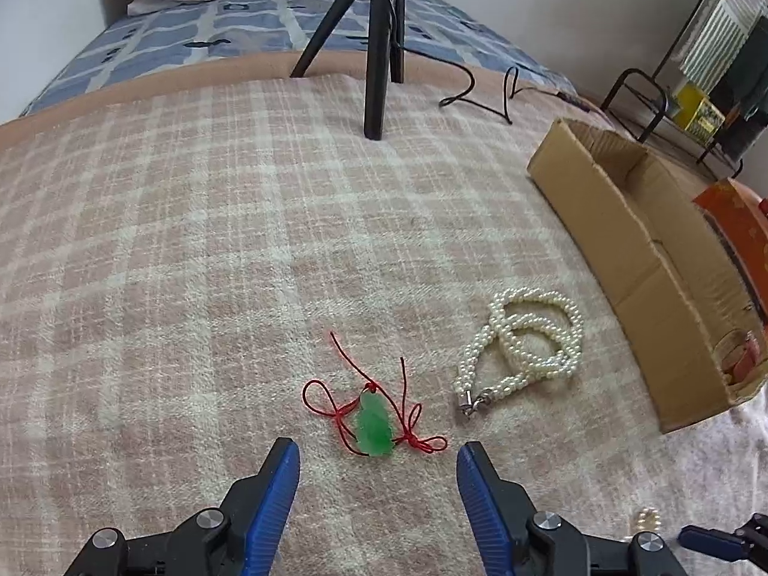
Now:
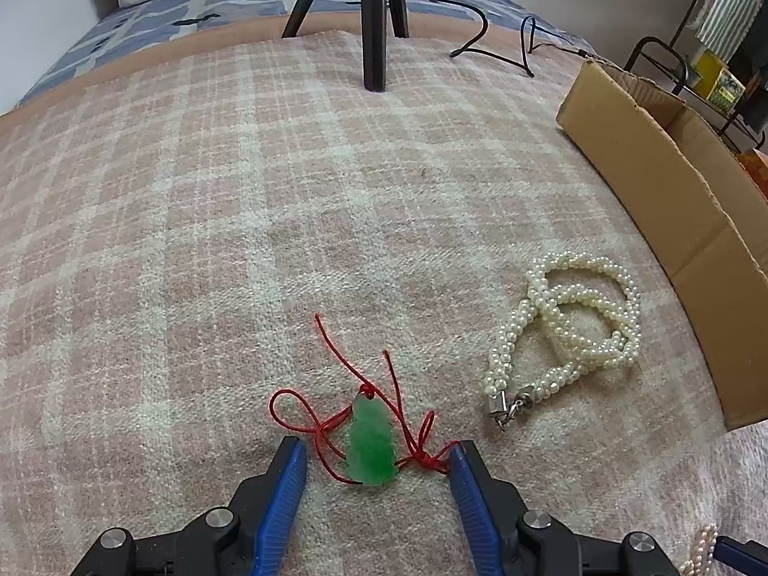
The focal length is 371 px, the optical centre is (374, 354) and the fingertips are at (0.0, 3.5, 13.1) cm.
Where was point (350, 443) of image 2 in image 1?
[358, 426]
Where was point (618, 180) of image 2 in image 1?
[574, 224]
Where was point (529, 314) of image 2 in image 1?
[489, 336]
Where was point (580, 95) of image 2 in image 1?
[548, 150]
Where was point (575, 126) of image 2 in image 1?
[542, 176]
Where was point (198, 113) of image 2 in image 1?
[222, 150]
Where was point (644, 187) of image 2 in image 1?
[595, 231]
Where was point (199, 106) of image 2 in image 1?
[223, 143]
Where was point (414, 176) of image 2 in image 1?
[405, 224]
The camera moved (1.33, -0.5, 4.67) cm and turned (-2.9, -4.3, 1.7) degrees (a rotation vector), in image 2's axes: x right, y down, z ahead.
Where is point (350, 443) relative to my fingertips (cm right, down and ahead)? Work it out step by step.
Match in image 1: (358, 426)
Lens distortion: small
With the camera's turn undone = (358, 426) rotated by (2.9, 4.3, -1.7) degrees = (388, 407)
Disparity in x = 388 - 350 = 38 px
Pixels from centre = 388 - 374 = 14 px
Depth = (focal length * move right - pixels from centre * move ahead) / disparity = (371 * 1.33 - 14 * 4.67) / 38 = (493.43 - 65.38) / 38 = 428.05 / 38 = 11.3 cm
Right of the camera = (x - centre x) * depth / focal length = (350 - 374) * 11.3 / 371 = -0.7 cm
Down from the camera = (y - centre y) * depth / focal length = (443 - 354) * 11.3 / 371 = 2.7 cm
Offset = (right, down, depth) - fingertips = (-0.7, 2.7, 11.3) - (0.0, 3.5, 13.1) = (-0.7, -0.8, -1.8) cm
Would closing now pinch that exact spot? maybe
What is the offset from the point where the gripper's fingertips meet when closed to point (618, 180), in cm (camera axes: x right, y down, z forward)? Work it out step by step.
Match in image 1: (574, 224)
Lens distortion: too large to triangulate
Depth: about 18.2 cm
Right of the camera: about 15.8 cm
Down from the camera: about -11.3 cm
Offset = (right, down, depth) - fingertips = (15.8, -11.3, 18.2) - (0.0, 3.5, 13.1) = (15.8, -14.8, 5.1) cm
Would closing now pinch that exact spot? no
